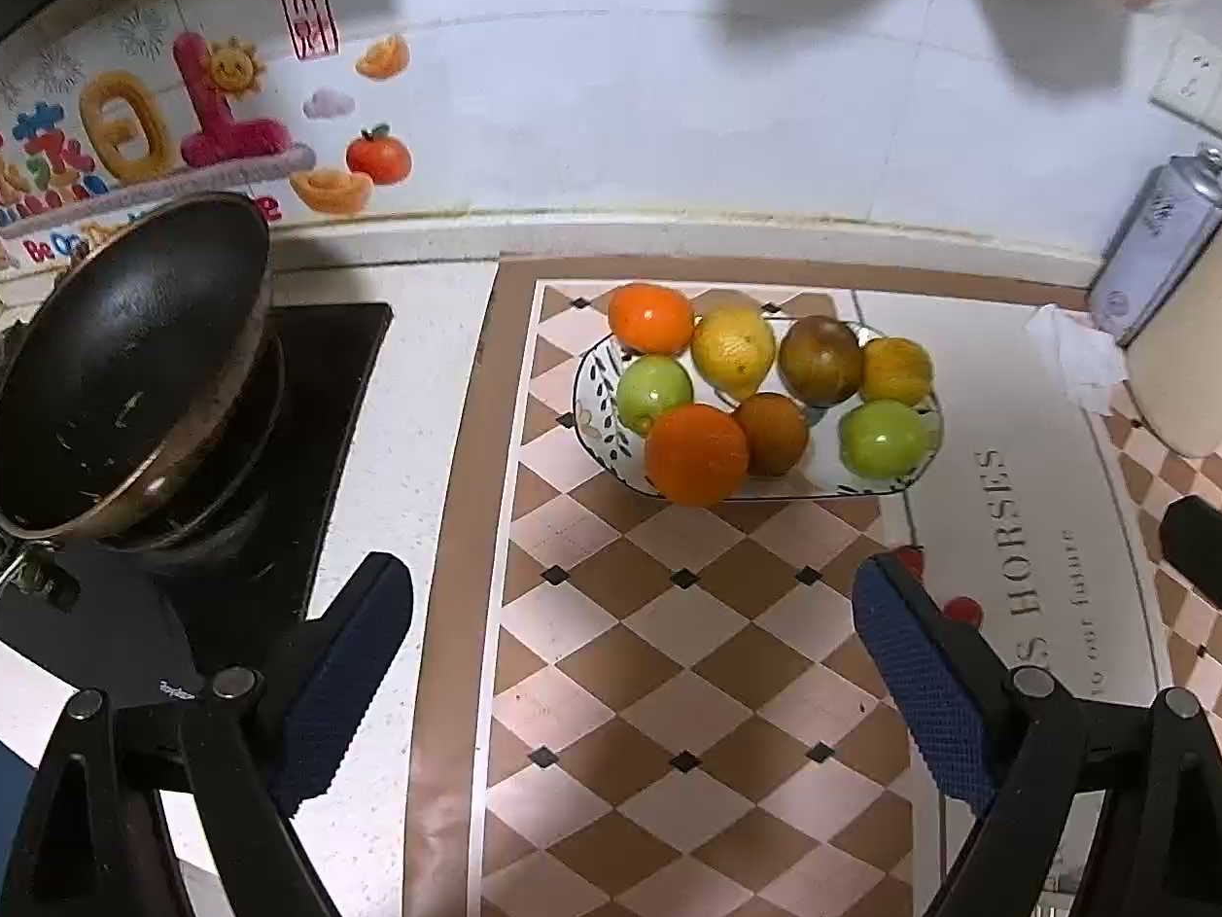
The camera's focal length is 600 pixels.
<question>If you covered the half of the photo that doesn't show the white tissue, which half would stay visible, right or left?</question>
<answer>Right.</answer>
<question>To get the white tissue out of the picture by the shortest sideways route, do I slide it right or left?</question>
<answer>Right.</answer>
